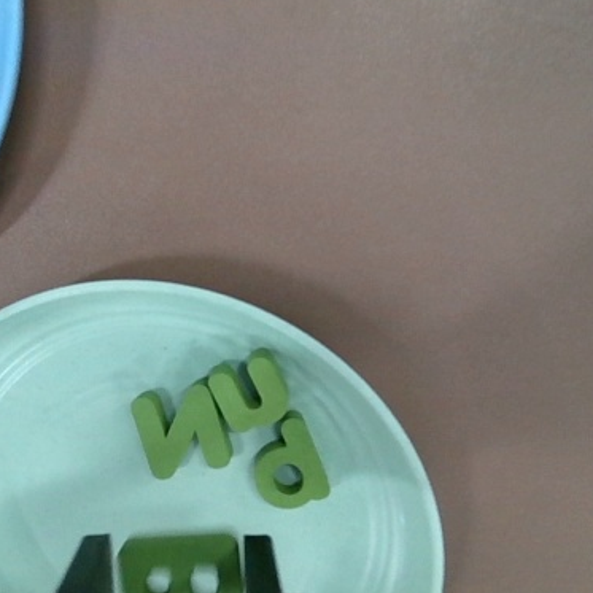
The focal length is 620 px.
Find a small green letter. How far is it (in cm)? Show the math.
Location: (293, 480)
Edge pixels: (255, 475), (316, 451)
Size in pixels = √((316 - 255)² + (475 - 451)²) = 66 px
True size ≈ 2.3 cm
Depth = focal length · true size / size in pixels = 620 · 2.3 / 66 = 21.6 cm
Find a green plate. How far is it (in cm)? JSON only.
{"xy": [19, 458], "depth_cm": 23.8}
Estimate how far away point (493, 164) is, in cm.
18.8
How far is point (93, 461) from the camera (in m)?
0.235
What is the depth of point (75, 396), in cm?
22.7
